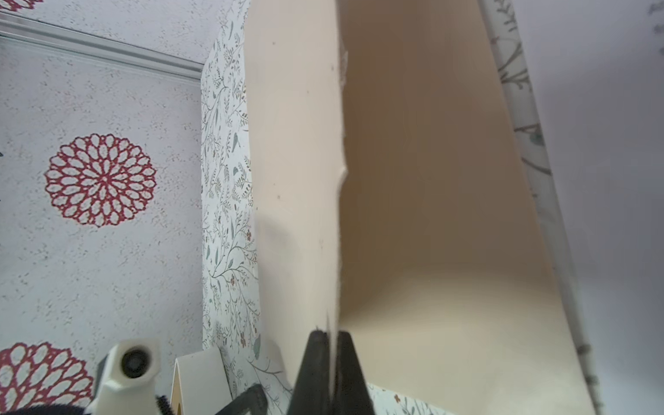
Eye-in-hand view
Relative to pixel [323, 337], how far back does pixel [4, 20] sit? -> The depth gap between pixel [323, 337] and the farther pixel [4, 20] is 37 centimetres.
Checking: how far is pixel [577, 34] from my camera right now? -> Pixel [577, 34] appears at a camera distance of 10 centimetres.
Report the depth value at pixel [134, 85]. -> The range from the camera to pixel [134, 85] is 60 centimetres.
closer to camera: pixel [587, 257] or pixel [26, 96]? -> Between pixel [26, 96] and pixel [587, 257], the nearer to the camera turns out to be pixel [587, 257].
How far away does pixel [74, 150] sit from the point where this was shot? -> The camera is separated from pixel [74, 150] by 54 centimetres.
